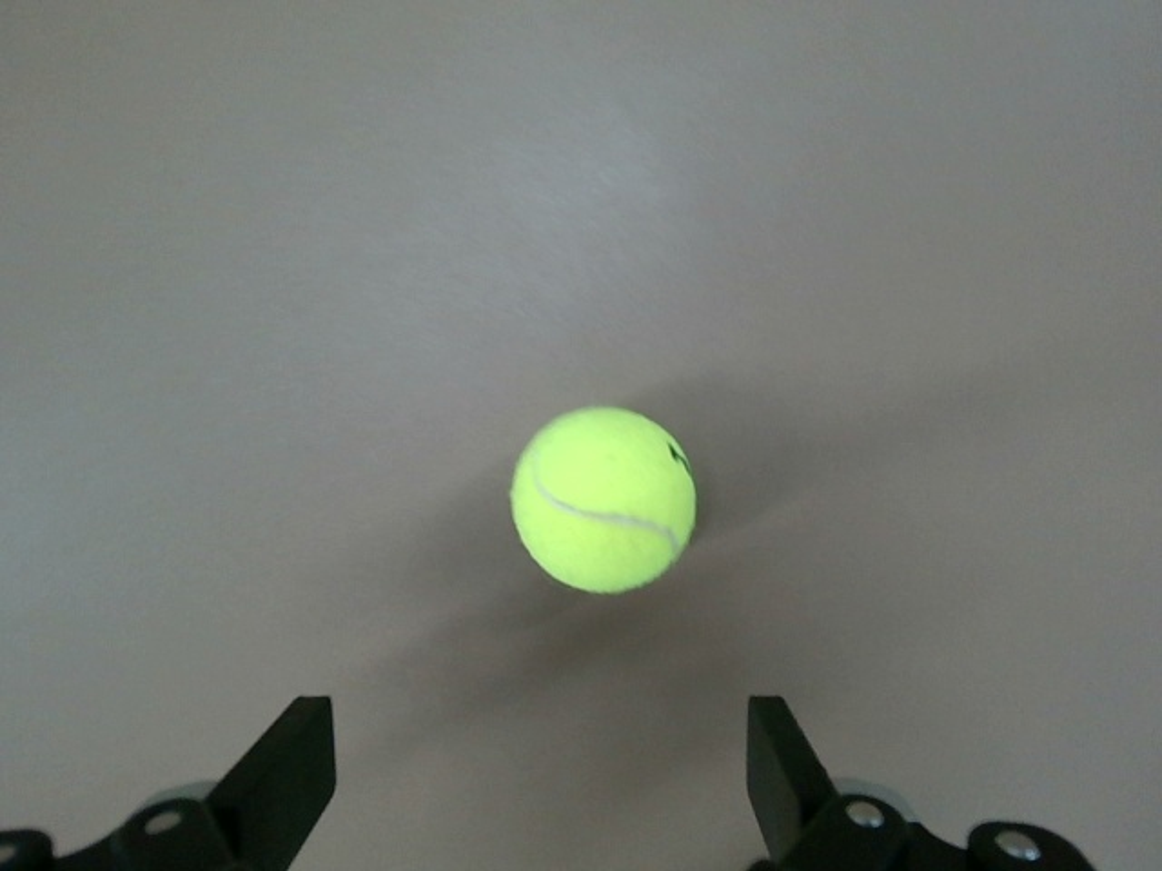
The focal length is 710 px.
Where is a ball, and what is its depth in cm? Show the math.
Pixel: (603, 499)
Endpoints: (516, 526), (690, 474)
Span in pixels = √((690 − 516)² + (526 − 474)²) = 182 px
Actual span ≈ 5.7 cm
Distance = focal length × actual span ÷ span in pixels = 710 × 5.7 ÷ 182 = 22.2 cm
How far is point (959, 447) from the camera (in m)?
0.257
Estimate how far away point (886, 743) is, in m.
0.274
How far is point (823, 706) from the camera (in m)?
0.274
